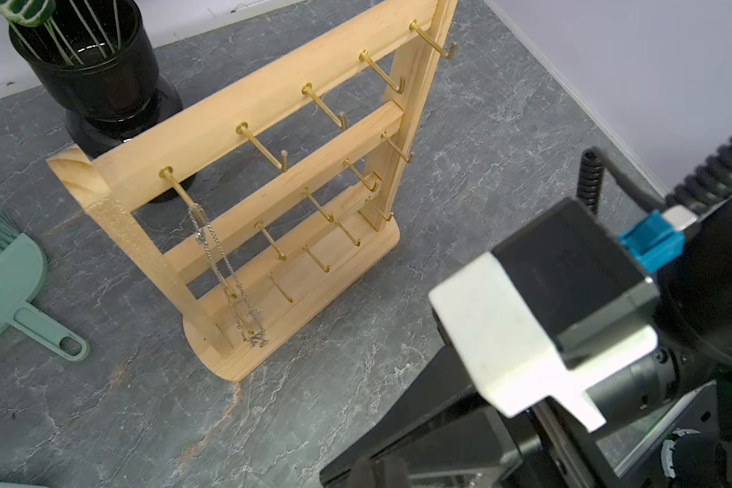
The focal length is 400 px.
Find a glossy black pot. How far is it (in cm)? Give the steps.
Position in the image: (117, 98)
Edges: (44, 87), (145, 31)
Apparent size = √((145 - 44)² + (87 - 31)²) = 115 px
True size ≈ 8.6 cm
Distance = focal length · true size / apparent size = 400 · 8.6 / 115 = 29.9 cm
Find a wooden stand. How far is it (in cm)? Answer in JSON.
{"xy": [204, 133], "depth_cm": 17.9}
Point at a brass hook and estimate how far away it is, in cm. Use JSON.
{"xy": [428, 39], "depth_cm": 24.4}
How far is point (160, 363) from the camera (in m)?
0.393
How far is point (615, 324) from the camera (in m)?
0.094
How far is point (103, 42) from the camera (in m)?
0.347
